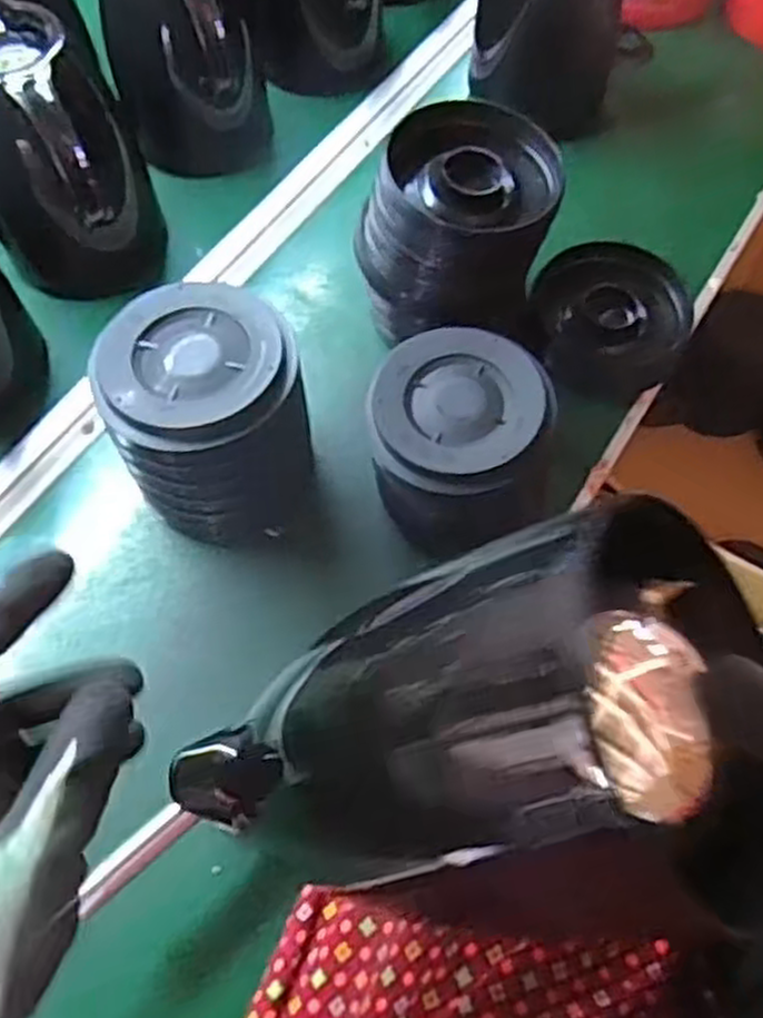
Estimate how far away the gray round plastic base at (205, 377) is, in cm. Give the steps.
Endpoints: (87, 366), (297, 366)
Physical size: about 12.9 cm
Size in pixels = 297 - 87 = 210 px
Focal length: about 860 px
Depth = focal length * physical size / size in pixels = 860 * 12.9 / 210 = 52.8 cm
